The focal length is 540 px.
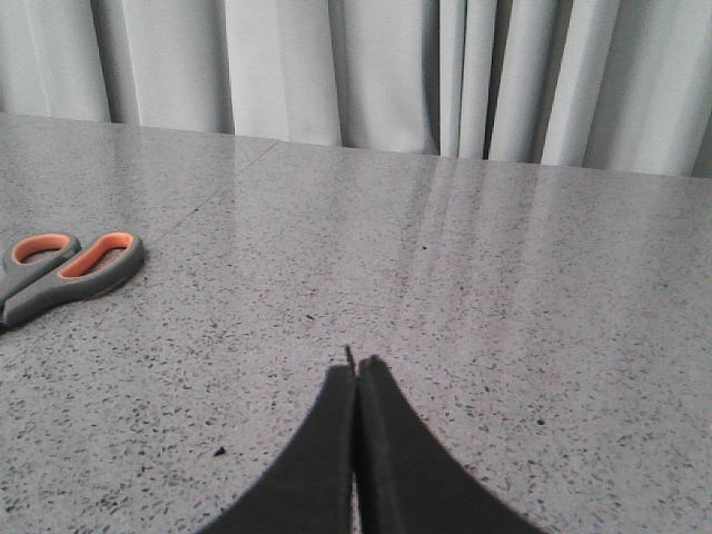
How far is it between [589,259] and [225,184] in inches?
12.14

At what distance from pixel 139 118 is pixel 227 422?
0.55 meters

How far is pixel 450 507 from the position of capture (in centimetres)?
6.5

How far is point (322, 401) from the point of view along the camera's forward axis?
0.313 feet

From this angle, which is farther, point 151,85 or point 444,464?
point 151,85

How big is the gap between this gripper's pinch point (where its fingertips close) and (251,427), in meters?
0.12

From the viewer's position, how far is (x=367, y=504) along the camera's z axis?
3.22 inches

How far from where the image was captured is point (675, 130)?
574mm

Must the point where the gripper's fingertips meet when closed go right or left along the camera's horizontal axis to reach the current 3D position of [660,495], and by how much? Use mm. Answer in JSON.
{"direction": "right", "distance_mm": 107}

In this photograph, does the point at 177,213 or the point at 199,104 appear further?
the point at 199,104

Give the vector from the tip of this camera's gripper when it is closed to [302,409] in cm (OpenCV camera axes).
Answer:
(-2.5, 3.3, 11.2)

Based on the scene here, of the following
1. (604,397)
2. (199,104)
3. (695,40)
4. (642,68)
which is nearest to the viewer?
(604,397)

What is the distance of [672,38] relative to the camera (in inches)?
21.44

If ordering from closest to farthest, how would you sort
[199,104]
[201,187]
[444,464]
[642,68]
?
[444,464], [201,187], [642,68], [199,104]

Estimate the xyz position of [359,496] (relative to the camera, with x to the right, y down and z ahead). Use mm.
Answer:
(0, 41, 94)

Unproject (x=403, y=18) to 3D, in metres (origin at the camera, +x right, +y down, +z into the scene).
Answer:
(0.048, -0.265, 0.613)

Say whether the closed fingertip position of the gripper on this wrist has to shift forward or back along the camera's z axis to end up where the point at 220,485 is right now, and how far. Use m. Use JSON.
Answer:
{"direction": "forward", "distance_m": 0.076}

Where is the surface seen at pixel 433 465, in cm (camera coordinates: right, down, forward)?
(1.0, 2.9, 7.5)

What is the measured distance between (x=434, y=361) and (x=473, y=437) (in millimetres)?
51

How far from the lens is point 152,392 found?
0.23 meters

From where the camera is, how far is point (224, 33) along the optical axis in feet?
2.12

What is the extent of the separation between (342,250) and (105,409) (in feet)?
0.61

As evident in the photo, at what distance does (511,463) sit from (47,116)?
706mm

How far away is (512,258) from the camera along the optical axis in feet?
1.24

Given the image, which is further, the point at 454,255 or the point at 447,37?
the point at 447,37

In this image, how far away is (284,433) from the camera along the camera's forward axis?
217 millimetres

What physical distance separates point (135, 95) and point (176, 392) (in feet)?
1.81
